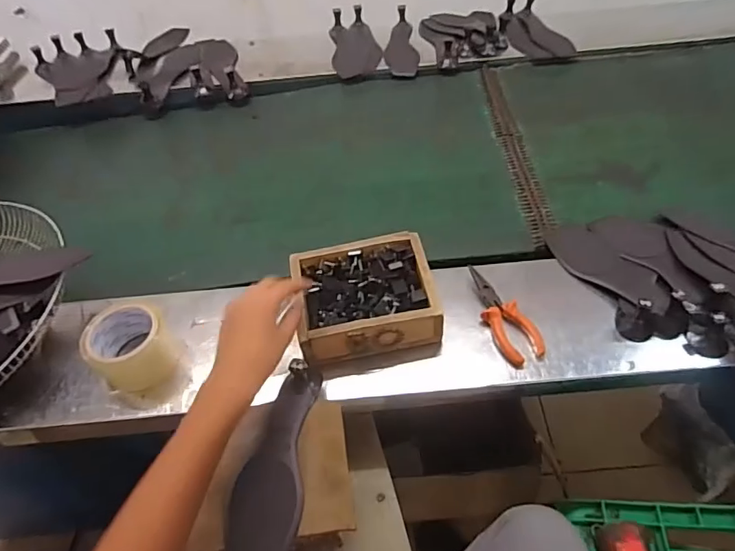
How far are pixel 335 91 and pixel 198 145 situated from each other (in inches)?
12.17

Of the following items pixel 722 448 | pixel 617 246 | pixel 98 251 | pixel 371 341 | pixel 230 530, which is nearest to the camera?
pixel 230 530

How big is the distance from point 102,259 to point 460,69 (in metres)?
0.800

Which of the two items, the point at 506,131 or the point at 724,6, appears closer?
the point at 506,131

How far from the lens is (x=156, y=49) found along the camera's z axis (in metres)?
1.196

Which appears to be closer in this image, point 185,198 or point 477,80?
point 185,198

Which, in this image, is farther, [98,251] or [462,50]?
[462,50]

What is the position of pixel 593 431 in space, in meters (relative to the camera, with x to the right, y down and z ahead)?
(0.632, 0.435, 1.346)

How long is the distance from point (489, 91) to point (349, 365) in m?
0.684

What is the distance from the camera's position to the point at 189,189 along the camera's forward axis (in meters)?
0.917

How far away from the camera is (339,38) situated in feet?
3.936

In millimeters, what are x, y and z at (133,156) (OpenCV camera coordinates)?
(-458, -231, 1001)

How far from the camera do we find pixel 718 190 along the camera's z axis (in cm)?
80.3

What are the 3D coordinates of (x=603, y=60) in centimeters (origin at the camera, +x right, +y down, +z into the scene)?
(50.3, -45.6, 106.4)

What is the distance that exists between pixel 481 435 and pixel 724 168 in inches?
30.69

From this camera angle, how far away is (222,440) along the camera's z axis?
0.449 metres

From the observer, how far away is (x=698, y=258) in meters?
0.670

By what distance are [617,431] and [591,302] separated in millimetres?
873

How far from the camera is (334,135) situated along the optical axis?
0.982 m

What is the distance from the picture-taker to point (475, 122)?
3.173 ft

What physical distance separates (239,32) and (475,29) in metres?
1.114

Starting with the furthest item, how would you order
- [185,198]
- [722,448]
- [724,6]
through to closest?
[724,6]
[722,448]
[185,198]

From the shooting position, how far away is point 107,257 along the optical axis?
0.785m
